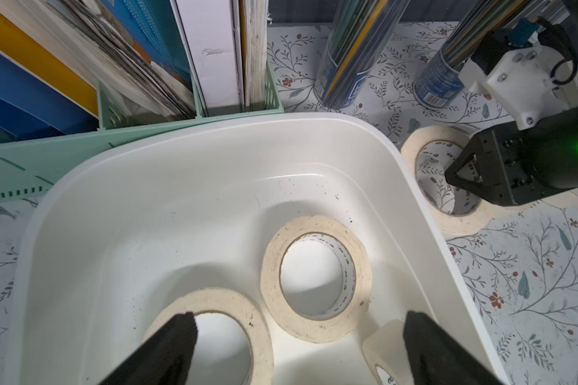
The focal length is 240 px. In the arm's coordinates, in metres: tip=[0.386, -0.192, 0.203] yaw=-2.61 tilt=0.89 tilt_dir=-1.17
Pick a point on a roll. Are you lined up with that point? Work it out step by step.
Roll: pixel (324, 327)
Going straight down, the gripper lands at: (271, 311)
Error right in the picture ≈ 0.051 m
Error up in the picture ≈ -0.014 m
Picture right, in the arm's axes = (cos(yaw), sin(yaw)) = (cos(-2.61), sin(-2.61)) = (-0.862, -0.507)
Picture up, in the arm's axes = (-sin(yaw), cos(yaw)) = (0.507, -0.862)
Move = error right * picture right + error up * picture up = 0.051 * (-0.862, -0.507) + (-0.014) * (0.507, -0.862) = (-0.051, -0.014) m
Goal = tip + move = (0.386, -0.192) + (-0.051, -0.014) = (0.335, -0.206) m
Length of the move = sqrt((-0.051)^2 + (-0.014)^2) = 0.053 m
Lined up (within 0.02 m)? 0.053 >= 0.02, so no
